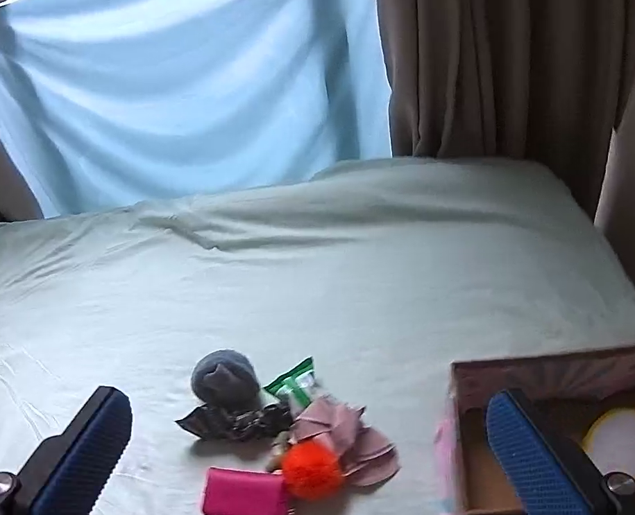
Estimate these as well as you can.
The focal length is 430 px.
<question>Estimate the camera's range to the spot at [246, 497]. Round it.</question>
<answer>0.41m</answer>
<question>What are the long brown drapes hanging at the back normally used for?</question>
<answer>Curtains are normally used to cover a window and block light or give privacy.</answer>
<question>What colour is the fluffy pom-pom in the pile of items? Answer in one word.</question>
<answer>Orange</answer>
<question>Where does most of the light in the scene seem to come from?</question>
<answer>Most of the light seems to come from behind the pale blue fabric at the back.</answer>
